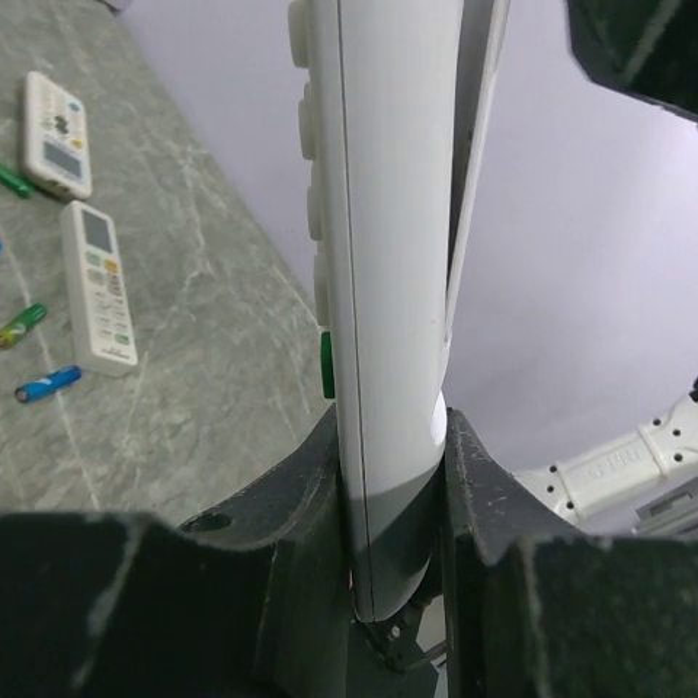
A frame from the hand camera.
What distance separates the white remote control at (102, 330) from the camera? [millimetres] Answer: 393 millimetres
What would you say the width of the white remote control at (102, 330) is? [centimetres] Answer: 3.9 centimetres
